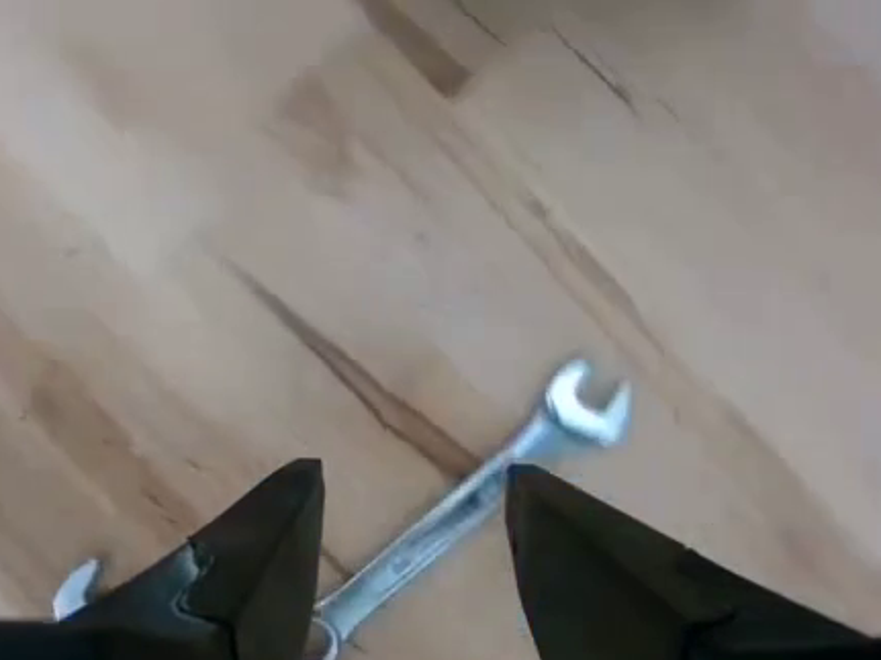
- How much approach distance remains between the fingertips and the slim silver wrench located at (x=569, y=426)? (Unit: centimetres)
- 6.4 centimeters.
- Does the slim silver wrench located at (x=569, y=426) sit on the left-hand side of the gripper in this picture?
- No.
